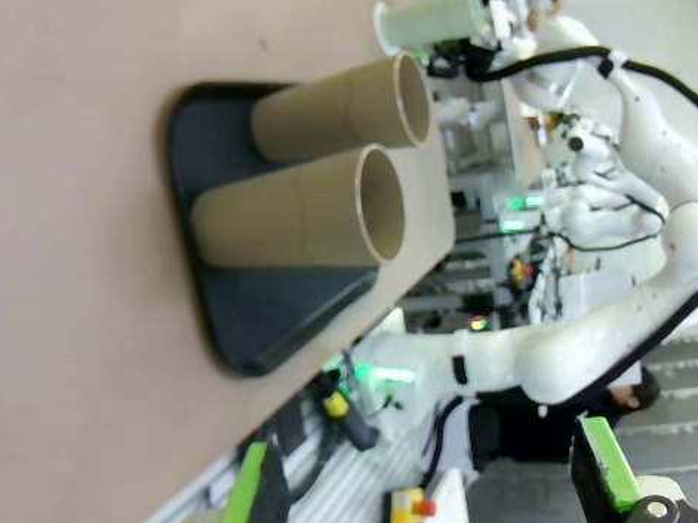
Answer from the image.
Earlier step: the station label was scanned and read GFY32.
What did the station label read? The station label read GFY32.
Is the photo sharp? No, the photo is rather soft and blurry.
Quick one: depth of the tray located at (231, 308) in centimeters? Answer in a sentence. The tray located at (231, 308) lies at roughly 46.5 centimetres from the camera.
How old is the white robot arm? Can't tell from the photo.
Is distance camera to the spot at (289, 202) smaller than 70 centimetres? (yes/no) Yes.
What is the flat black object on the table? A tray.
Need depth of the tan cups located at (306, 206) from the camera. Give it in centimeters. Answer in a sentence. The distance between the lens and the tan cups located at (306, 206) is 36.3 centimetres.
depth from camera for the spot at (286, 76)
Give it in centimeters. Answer in a sentence. The spot at (286, 76) appears at a camera distance of 57.4 centimetres.
